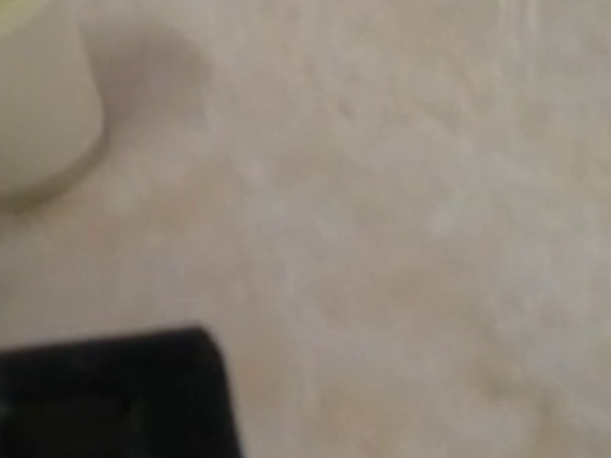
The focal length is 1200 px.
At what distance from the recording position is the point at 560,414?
40.6cm

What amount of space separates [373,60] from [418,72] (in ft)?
0.081

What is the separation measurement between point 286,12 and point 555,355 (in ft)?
0.896

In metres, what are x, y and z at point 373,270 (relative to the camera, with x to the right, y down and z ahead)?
(0.027, 0.016, 0.468)

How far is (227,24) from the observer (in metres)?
0.621

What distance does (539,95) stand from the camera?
551mm

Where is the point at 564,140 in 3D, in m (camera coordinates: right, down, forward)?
(0.113, -0.039, 0.524)

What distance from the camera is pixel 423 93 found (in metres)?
0.559

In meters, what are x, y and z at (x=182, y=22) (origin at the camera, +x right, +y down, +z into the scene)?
(-0.064, -0.109, 0.628)

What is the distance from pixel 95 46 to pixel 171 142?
10.4 centimetres

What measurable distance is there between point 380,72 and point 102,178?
14.4 cm

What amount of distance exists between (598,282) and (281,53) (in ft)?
0.708

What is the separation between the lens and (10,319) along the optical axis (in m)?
0.462

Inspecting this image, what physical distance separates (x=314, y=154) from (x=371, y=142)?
2.6 centimetres

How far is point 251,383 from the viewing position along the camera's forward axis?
16.78 inches

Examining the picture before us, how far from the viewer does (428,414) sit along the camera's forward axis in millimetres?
409

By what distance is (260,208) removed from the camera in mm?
502

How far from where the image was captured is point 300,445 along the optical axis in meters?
0.404
